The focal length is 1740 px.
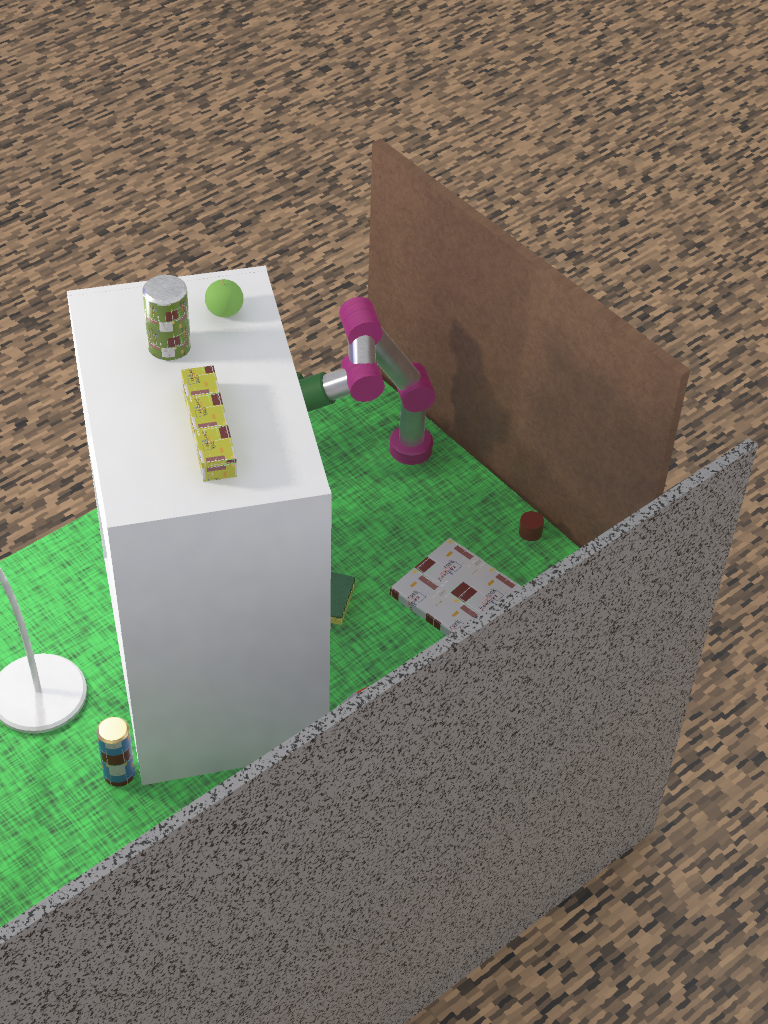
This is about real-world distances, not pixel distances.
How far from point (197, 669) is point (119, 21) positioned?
3.42 m

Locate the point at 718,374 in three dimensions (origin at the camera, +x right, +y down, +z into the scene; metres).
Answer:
(0.873, -0.359, 4.542)

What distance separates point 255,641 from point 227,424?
374 millimetres

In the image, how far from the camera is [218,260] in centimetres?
479.0

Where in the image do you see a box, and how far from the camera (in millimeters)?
[208, 423], 2520 millimeters

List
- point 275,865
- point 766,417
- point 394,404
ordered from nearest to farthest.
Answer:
point 275,865 < point 394,404 < point 766,417

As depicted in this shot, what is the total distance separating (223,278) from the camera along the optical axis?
2794 millimetres

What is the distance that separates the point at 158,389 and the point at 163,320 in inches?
4.11

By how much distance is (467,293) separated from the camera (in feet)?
10.57

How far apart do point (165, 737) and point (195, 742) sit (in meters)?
0.06

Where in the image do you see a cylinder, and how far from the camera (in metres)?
(531, 526), 3.282 metres

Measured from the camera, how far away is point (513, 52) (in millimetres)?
5510

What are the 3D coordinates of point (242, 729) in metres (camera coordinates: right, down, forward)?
(-0.233, 0.358, 2.864)

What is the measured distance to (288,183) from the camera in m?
5.03

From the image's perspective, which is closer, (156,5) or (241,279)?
(241,279)

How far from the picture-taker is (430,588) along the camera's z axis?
3193mm

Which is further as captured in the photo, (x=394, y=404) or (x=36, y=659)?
(x=394, y=404)

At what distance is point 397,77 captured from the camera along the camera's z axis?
540.0 cm

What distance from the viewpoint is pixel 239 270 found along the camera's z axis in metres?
2.81
